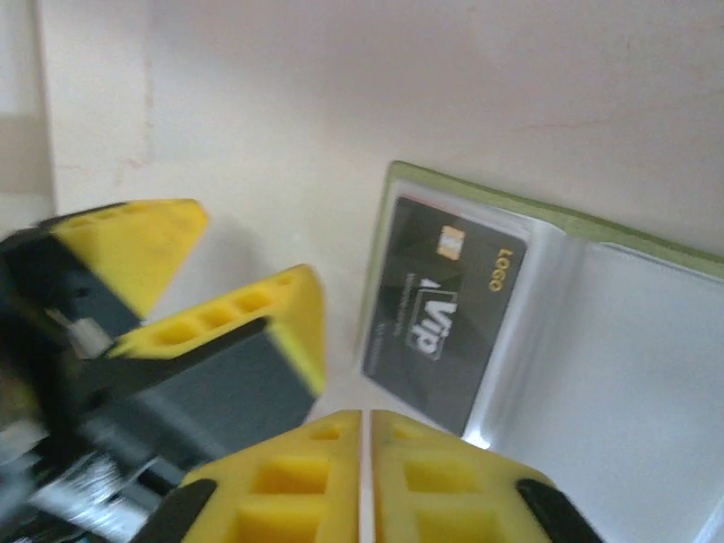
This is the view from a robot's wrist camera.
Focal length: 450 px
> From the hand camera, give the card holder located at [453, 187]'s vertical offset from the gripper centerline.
26 mm up
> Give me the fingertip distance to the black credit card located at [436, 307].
85 mm
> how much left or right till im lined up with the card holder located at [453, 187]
32 mm to the right
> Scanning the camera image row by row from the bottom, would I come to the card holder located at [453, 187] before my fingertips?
no
